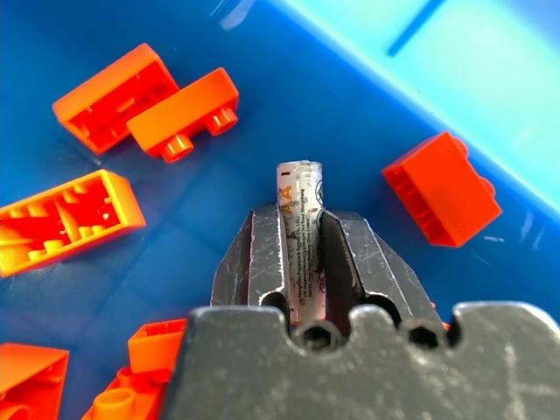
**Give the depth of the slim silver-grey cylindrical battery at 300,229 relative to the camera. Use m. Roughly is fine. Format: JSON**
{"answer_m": 0.10}

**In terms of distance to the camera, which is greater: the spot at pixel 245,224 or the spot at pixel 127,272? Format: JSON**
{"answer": "spot at pixel 127,272"}

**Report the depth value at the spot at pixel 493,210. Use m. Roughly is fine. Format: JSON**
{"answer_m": 0.11}

